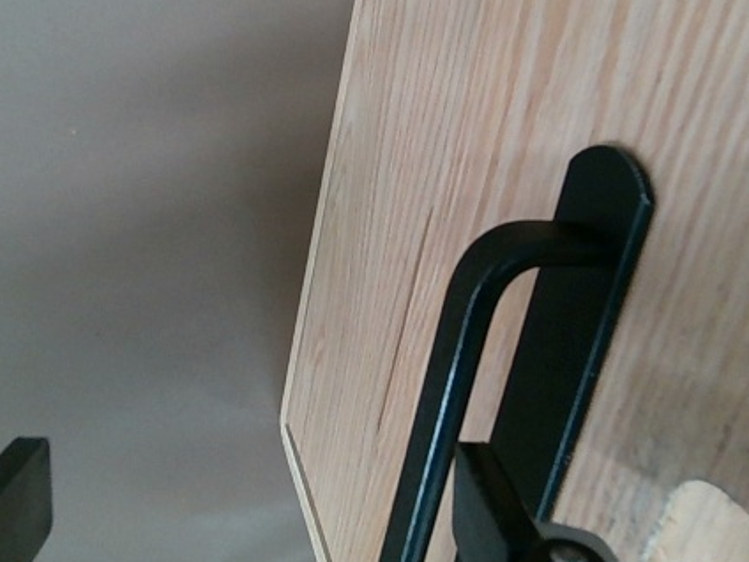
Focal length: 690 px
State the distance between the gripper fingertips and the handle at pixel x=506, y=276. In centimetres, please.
The gap is 6.9 centimetres.

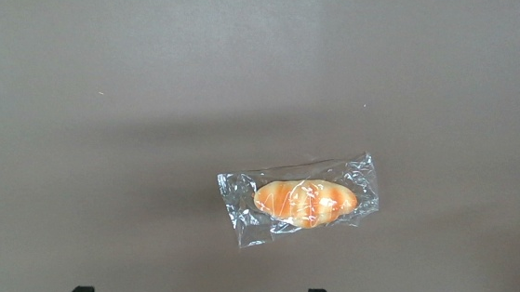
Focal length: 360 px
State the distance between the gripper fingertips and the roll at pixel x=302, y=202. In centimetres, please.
The gap is 30.4 centimetres.

